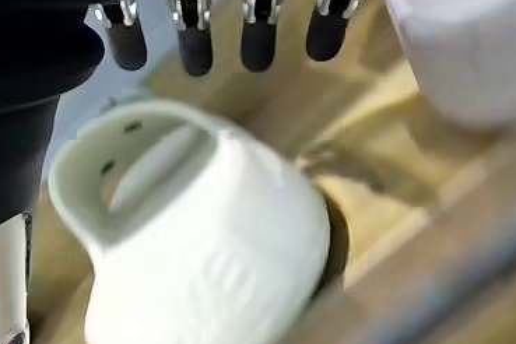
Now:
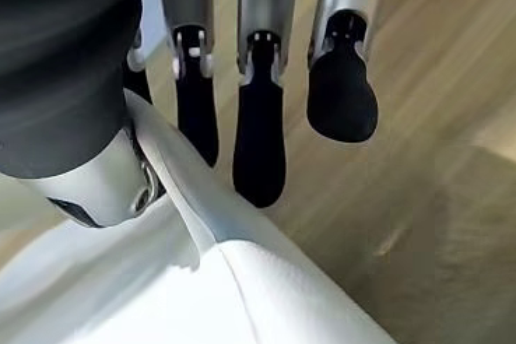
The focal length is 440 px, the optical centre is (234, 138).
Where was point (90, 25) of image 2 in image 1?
on the gripper
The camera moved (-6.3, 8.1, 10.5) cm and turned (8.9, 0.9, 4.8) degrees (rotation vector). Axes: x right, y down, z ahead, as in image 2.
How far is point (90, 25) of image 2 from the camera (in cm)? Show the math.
In image 1: it moves with the camera, so can't triangulate
Depth ≈ 6.7 cm
